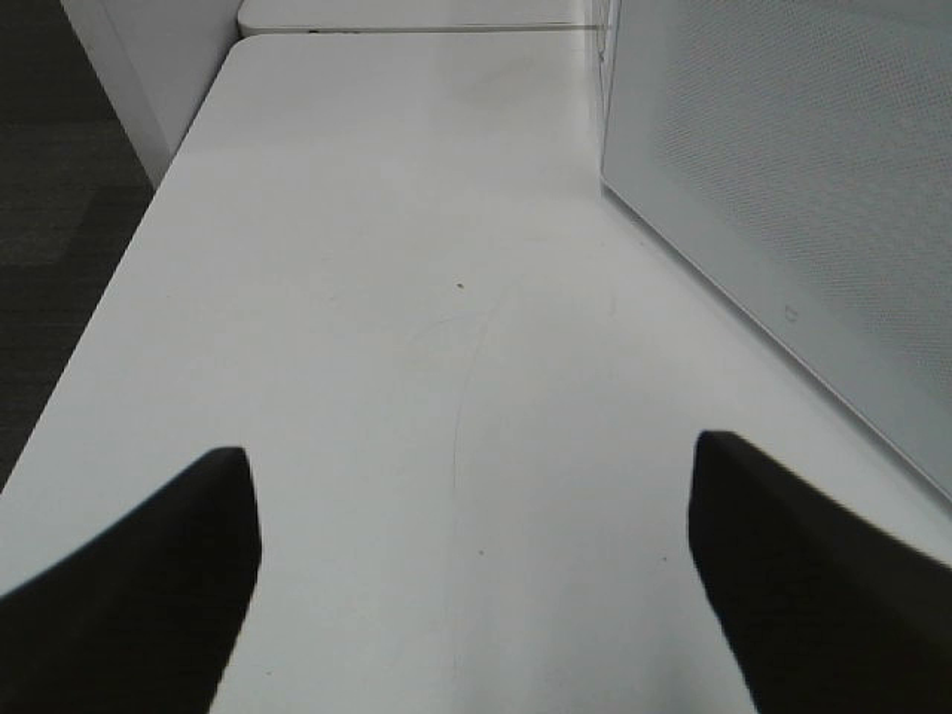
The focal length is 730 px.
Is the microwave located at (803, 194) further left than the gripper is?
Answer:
No
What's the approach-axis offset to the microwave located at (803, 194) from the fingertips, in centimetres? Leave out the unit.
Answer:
26.8
